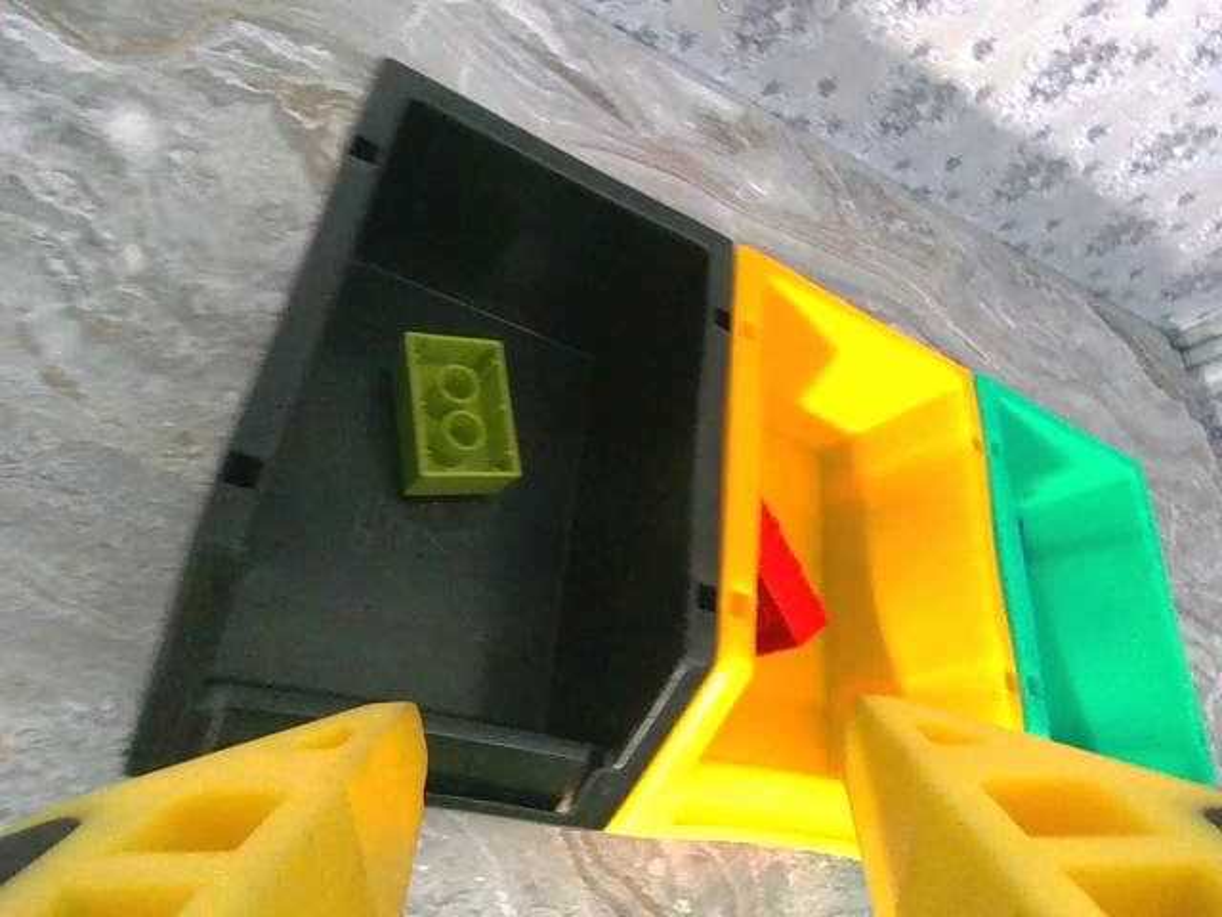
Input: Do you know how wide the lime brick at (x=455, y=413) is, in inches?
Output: 1.4 in
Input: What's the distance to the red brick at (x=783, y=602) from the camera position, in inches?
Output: 10.4 in
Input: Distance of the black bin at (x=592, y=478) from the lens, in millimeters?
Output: 266 mm
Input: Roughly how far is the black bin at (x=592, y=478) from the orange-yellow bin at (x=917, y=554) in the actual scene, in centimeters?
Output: 12.7 cm
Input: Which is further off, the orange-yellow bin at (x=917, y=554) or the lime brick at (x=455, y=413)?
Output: The orange-yellow bin
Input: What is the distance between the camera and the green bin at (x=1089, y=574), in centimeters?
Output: 34.5 cm
